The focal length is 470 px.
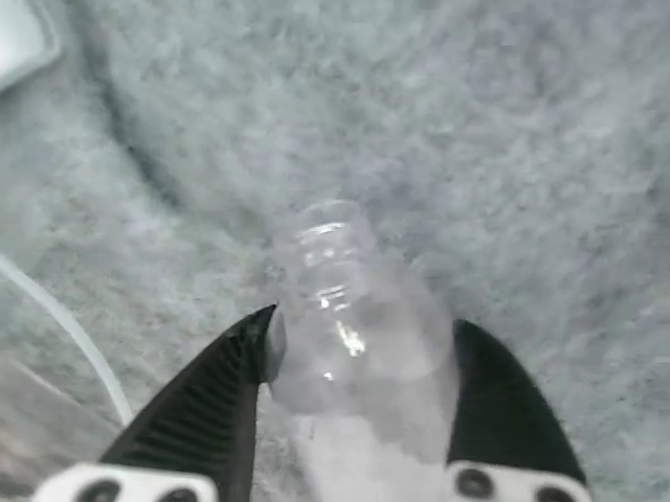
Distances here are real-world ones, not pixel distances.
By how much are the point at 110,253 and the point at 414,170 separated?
9.0 cm

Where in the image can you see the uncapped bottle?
(335,272)

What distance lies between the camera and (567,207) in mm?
115

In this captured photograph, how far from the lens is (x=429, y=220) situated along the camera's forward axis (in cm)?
12.2

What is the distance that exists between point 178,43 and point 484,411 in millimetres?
105

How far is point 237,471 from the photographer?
0.280 feet

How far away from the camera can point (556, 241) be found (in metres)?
0.12

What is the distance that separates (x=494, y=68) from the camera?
0.338 ft

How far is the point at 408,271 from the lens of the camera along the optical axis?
0.422ft

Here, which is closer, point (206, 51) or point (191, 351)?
point (206, 51)

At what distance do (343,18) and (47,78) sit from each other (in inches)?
2.95

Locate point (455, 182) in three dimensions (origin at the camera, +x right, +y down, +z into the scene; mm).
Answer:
(27, -17, 116)

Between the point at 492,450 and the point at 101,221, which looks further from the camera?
the point at 101,221

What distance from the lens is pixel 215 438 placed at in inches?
3.49

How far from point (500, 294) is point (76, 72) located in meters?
0.12

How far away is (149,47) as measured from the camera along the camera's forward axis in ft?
0.36

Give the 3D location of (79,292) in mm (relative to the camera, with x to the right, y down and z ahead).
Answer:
(-82, 12, 145)
